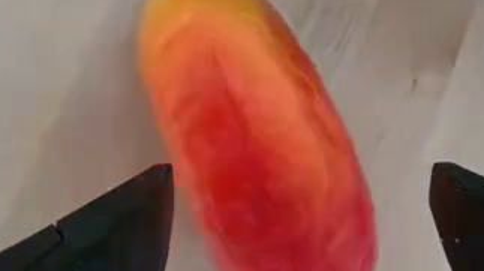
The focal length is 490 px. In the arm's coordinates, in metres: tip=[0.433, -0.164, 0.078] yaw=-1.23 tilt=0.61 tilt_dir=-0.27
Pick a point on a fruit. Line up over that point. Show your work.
Fruit: at (259, 148)
Spot straight below the gripper: (267, 180)
Gap right in the image ≈ -0.001 m
Gap up in the image ≈ 0.008 m
Image right, in the arm's axes = (cos(yaw), sin(yaw)) = (cos(-1.23), sin(-1.23)) = (0.334, -0.942)
Image up, in the arm's axes = (-sin(yaw), cos(yaw)) = (0.942, 0.334)
Move = gap right × image right + gap up × image up = -0.001 × (0.334, -0.942) + 0.008 × (0.942, 0.334) = (0.007, 0.004) m
Goal = tip + move = (0.433, -0.164) + (0.007, 0.004) = (0.440, -0.160) m
Distance to move = √(0.007² + 0.004²) = 0.008 m
Lined up before the move (within 0.02 m)? 0.008 < 0.02, so yes
